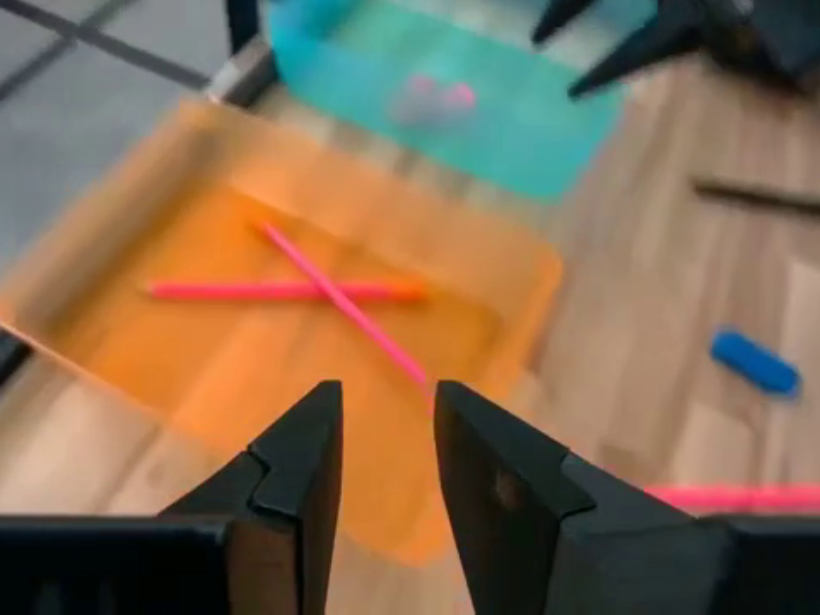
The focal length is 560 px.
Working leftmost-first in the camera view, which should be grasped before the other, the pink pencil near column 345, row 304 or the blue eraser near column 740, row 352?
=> the pink pencil
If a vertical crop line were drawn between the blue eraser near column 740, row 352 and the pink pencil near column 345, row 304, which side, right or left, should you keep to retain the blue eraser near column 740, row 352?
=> right
